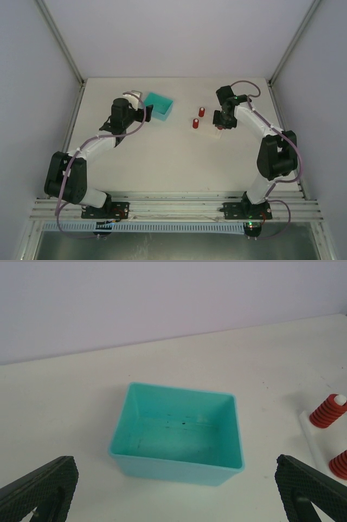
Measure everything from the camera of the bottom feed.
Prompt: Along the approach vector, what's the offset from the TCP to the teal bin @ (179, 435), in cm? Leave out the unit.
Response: 19.0

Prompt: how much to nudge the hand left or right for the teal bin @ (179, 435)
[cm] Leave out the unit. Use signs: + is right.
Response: +0.9

